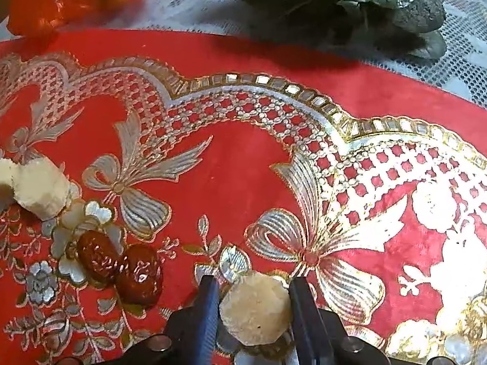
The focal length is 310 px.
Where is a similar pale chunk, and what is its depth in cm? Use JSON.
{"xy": [256, 308], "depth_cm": 11.1}
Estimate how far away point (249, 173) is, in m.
0.153
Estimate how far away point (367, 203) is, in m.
0.140
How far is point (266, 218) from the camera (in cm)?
14.3
